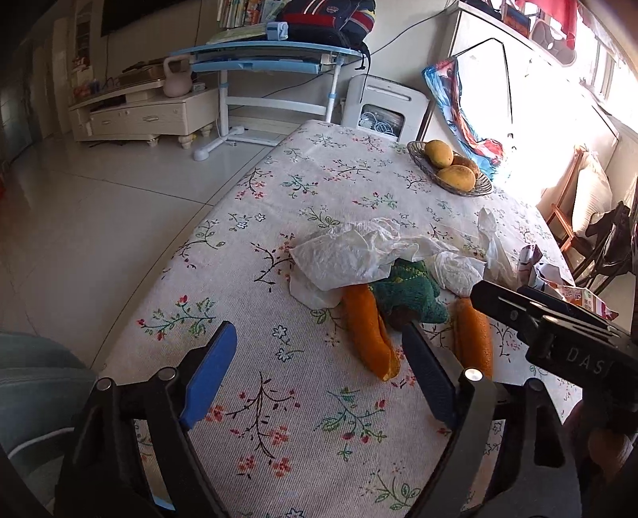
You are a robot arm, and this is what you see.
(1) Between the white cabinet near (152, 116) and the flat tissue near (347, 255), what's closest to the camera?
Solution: The closer one is the flat tissue.
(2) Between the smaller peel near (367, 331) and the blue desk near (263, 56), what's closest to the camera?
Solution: The closer one is the smaller peel.
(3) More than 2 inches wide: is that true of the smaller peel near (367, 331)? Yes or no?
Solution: no
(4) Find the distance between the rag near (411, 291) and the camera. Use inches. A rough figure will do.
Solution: Looks like 6 inches.
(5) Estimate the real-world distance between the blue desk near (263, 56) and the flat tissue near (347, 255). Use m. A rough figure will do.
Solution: Around 0.98 metres.
